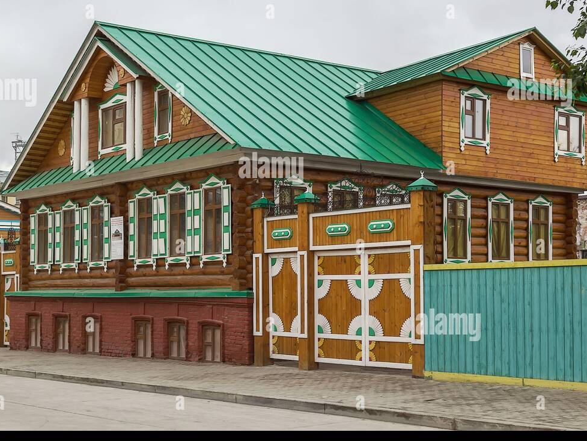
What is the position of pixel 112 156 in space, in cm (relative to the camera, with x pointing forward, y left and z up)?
(2788, 531, 188)

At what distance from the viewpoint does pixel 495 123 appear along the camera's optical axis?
2733 centimetres

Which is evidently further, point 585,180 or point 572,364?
point 585,180

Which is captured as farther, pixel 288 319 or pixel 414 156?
pixel 414 156

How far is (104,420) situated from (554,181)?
19.0 meters

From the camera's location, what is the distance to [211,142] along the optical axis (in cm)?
2331

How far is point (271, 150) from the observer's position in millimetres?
22055

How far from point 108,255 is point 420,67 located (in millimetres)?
10670

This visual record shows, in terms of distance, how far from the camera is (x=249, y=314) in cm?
2225

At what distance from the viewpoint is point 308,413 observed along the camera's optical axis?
14775 mm

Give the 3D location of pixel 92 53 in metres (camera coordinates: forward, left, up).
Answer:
(27.82, 5.90, 4.89)

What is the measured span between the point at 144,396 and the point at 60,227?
1427cm

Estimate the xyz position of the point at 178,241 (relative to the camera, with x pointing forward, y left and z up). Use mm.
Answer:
(25129, 3033, -553)

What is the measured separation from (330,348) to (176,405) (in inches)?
220

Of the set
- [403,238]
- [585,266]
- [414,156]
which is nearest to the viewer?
[585,266]

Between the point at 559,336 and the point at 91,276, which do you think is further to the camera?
the point at 91,276

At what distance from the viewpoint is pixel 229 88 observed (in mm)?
25558

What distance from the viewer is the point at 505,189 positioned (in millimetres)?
27637

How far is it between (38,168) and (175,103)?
862 cm

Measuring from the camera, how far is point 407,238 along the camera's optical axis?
18493 millimetres

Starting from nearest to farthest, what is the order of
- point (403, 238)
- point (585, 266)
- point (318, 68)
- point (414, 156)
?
point (585, 266)
point (403, 238)
point (414, 156)
point (318, 68)

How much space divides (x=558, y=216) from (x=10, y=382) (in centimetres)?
1698

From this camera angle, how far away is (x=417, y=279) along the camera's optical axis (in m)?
18.3
